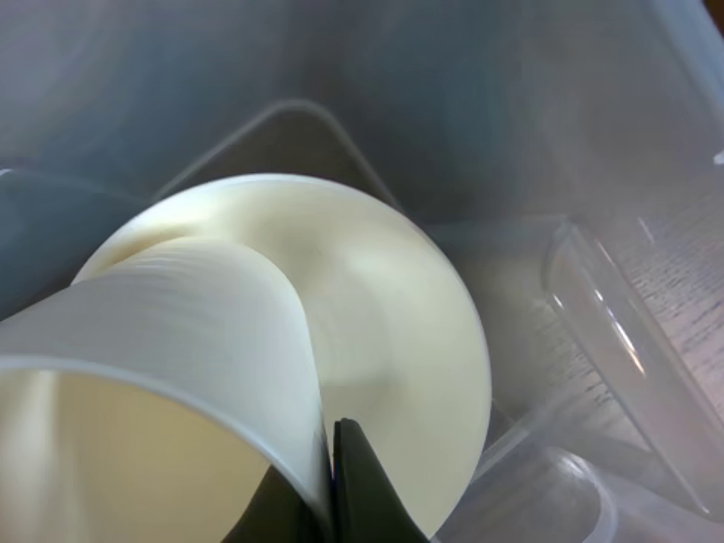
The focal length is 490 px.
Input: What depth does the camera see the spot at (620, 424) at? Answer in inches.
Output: 9.2 inches
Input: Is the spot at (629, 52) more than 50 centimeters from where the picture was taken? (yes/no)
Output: no
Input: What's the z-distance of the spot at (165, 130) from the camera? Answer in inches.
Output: 7.2 inches
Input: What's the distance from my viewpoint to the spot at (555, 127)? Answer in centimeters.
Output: 21.6 centimeters
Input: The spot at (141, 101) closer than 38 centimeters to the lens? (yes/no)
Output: yes
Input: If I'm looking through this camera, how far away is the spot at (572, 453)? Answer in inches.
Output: 9.0 inches
